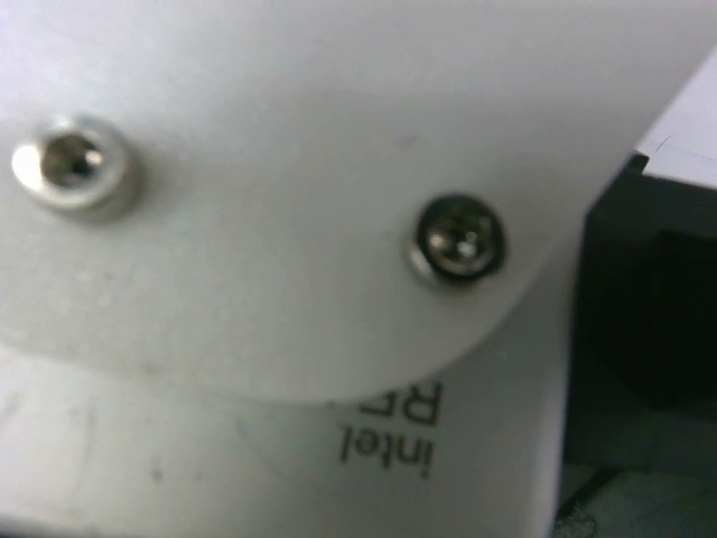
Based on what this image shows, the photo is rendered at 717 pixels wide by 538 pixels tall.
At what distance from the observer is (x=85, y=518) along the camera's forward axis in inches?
1.10

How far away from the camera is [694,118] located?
181mm

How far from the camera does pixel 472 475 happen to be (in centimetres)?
3.2

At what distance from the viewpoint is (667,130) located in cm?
18.3

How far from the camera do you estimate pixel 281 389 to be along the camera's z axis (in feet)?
0.104

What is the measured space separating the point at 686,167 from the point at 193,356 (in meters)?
0.224

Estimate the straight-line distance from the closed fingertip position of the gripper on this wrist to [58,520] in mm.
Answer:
123

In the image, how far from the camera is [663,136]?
0.183 metres

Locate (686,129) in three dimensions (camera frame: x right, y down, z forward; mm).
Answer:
(139, -59, 182)

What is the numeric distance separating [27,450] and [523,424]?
3.4 cm

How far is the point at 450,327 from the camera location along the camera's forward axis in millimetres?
33

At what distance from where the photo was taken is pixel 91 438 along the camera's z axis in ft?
0.095

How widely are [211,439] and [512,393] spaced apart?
0.022m

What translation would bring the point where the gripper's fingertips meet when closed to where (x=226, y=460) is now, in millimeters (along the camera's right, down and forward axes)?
(-7, -7, -119)

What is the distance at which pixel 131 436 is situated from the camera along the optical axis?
3.0 cm

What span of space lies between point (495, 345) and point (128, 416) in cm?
2.7

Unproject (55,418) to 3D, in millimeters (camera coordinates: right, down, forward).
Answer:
(-20, 10, 29)

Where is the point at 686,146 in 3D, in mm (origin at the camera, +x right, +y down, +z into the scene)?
(140, -53, 184)
